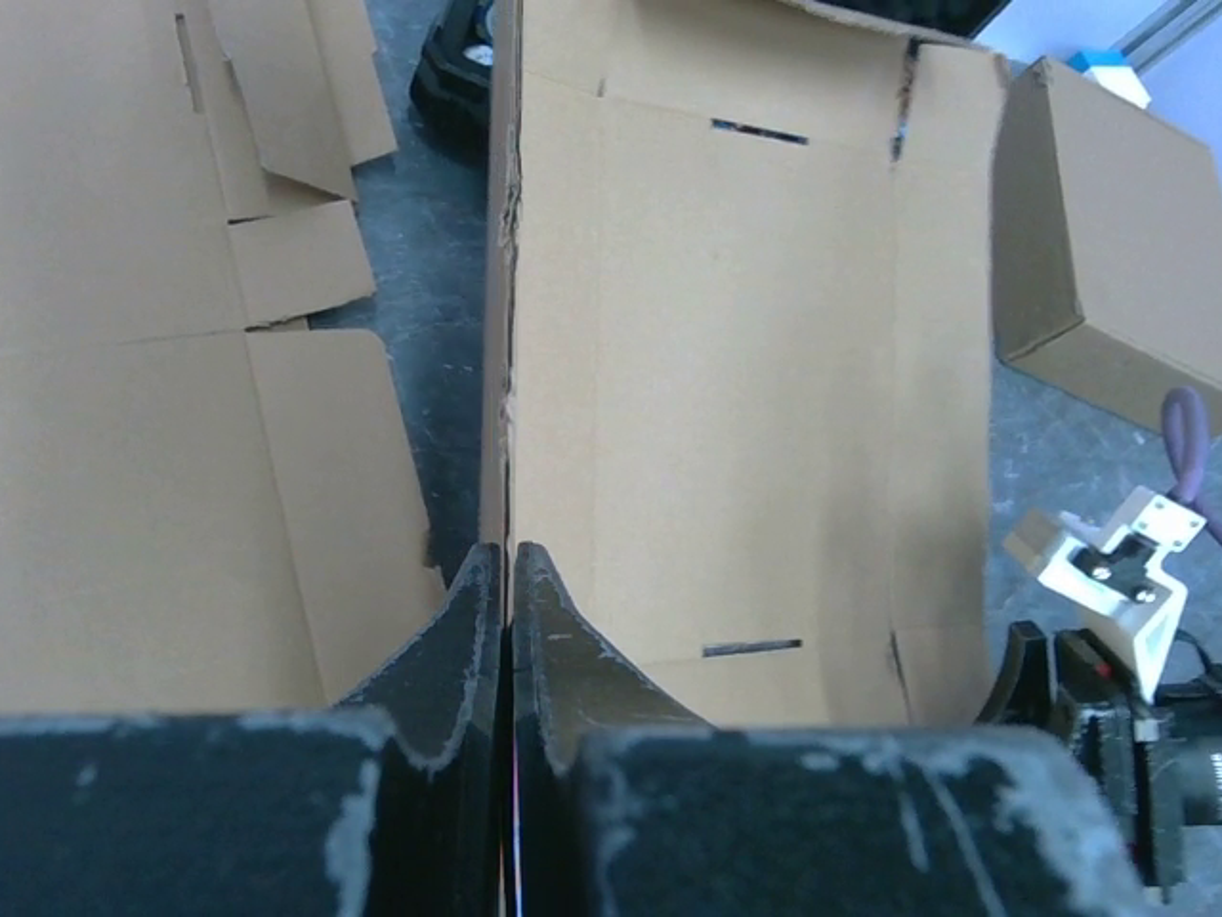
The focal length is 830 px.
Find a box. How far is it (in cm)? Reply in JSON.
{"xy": [1123, 316], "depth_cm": 53.9}
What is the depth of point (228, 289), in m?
0.366
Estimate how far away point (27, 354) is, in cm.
33.2
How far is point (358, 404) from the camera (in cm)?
36.1
